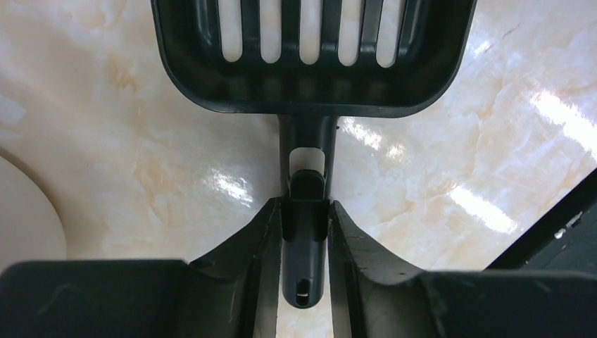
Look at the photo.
Can you tell how far the black slotted litter scoop @ x=310, y=63 is from the camera in centimeters?
12.4 cm.
What's the distance to the spot at x=560, y=16 from the camera position in centimeters?
12.1 cm.
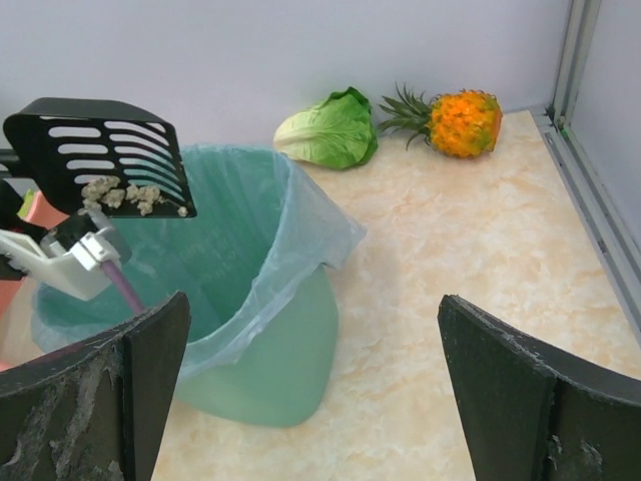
Can you tell how far the scoop @ x=100, y=149 is from the camera in centimeters?
31.4 cm.
What's the distance to the spot at x=515, y=198 from the camera position in centimeters?
62.4 cm.
